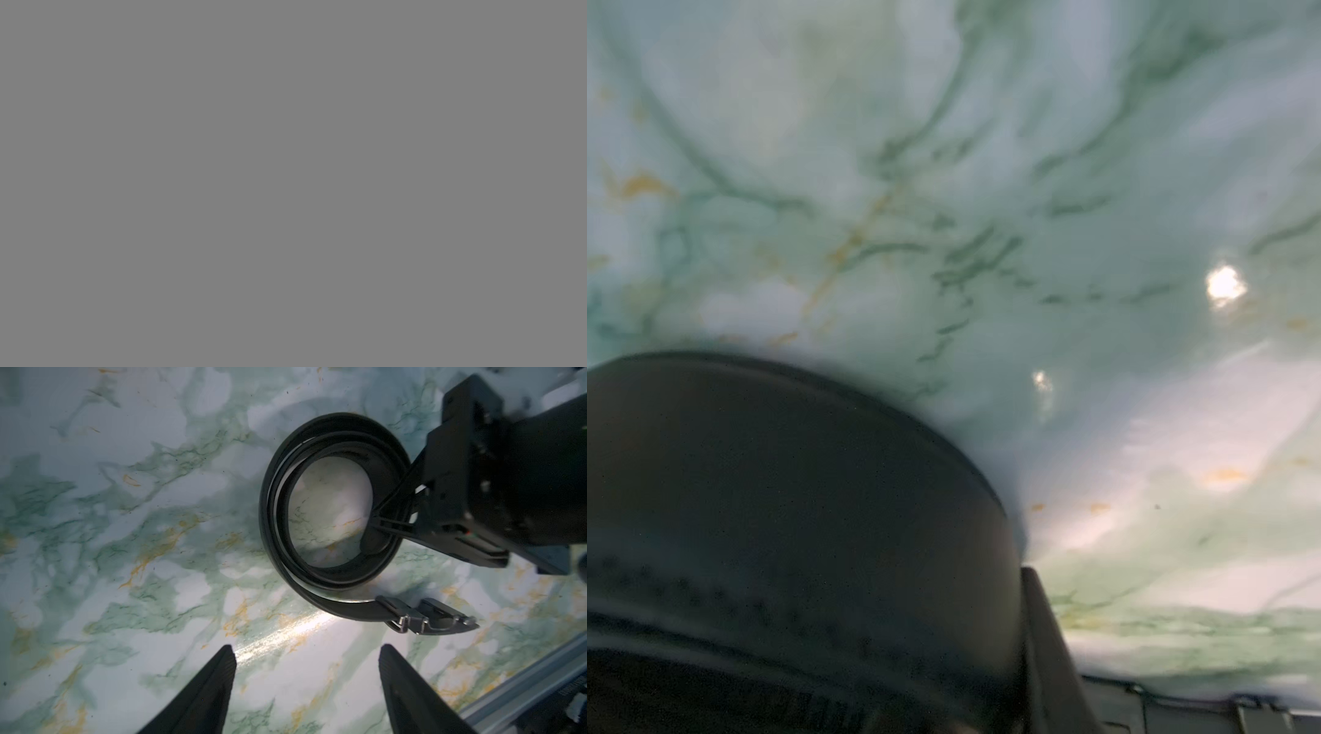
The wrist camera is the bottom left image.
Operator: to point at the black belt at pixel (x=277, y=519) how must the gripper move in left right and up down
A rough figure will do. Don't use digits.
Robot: Left: twenty-one millimetres / up: twenty-eight millimetres.
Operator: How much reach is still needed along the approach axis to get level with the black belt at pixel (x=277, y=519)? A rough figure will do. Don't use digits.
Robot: Eighty-nine millimetres.
